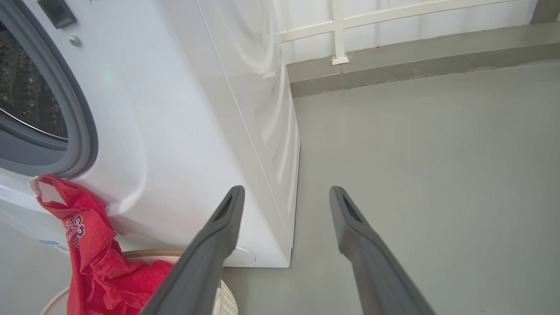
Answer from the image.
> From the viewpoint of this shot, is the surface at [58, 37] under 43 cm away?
Yes.
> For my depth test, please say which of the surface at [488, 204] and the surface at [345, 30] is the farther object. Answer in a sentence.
The surface at [345, 30] is further away.
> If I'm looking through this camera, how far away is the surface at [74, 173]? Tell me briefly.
Around 30.6 cm.
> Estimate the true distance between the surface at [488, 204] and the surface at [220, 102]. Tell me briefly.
roughly 56.0 cm
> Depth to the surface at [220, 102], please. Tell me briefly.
Estimated at 20.6 cm.
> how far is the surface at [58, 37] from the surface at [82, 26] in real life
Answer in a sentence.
My estimate is 3.3 cm.
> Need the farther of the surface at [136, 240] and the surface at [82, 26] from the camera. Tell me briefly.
Farther: the surface at [136, 240]
